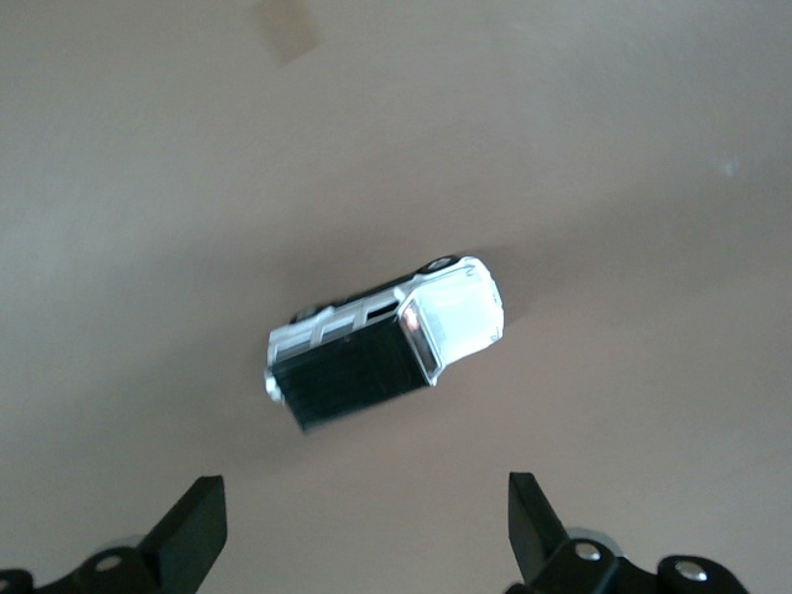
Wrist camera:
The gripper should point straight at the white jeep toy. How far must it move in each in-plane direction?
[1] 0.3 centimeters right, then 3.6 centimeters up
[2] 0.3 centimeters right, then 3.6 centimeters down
[1] 0.3 centimeters right, then 3.6 centimeters up
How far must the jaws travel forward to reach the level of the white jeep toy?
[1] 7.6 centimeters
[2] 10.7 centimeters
[1] 7.6 centimeters
